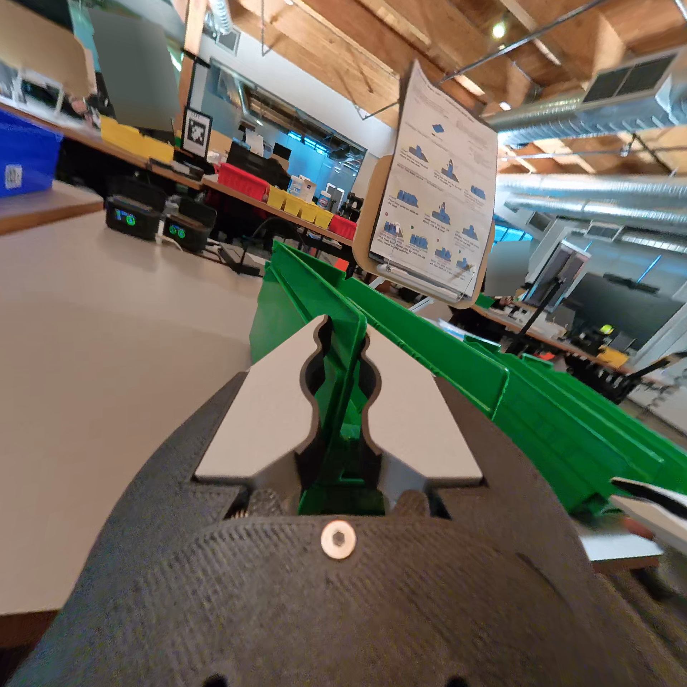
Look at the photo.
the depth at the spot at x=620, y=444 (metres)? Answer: Approximately 0.387 metres
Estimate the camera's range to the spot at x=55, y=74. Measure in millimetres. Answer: Approximately 1294 millimetres
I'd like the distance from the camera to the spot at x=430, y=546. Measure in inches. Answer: Approximately 1.9 inches
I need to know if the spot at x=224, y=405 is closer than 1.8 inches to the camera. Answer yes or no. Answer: No
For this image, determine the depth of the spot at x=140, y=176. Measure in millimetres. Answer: Approximately 1500 millimetres
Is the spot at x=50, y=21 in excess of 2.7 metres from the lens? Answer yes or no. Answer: No
